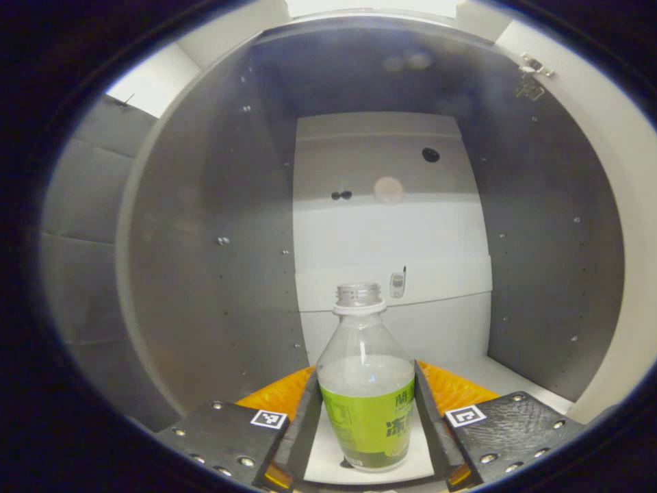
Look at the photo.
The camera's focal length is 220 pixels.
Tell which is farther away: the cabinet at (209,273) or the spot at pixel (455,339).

The spot at pixel (455,339).

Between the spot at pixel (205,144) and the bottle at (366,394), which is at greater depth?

The spot at pixel (205,144).

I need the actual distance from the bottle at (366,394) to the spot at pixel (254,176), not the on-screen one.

Around 10.5in.

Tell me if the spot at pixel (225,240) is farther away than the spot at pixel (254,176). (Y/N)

N.

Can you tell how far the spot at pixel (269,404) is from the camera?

Around 3.3in.

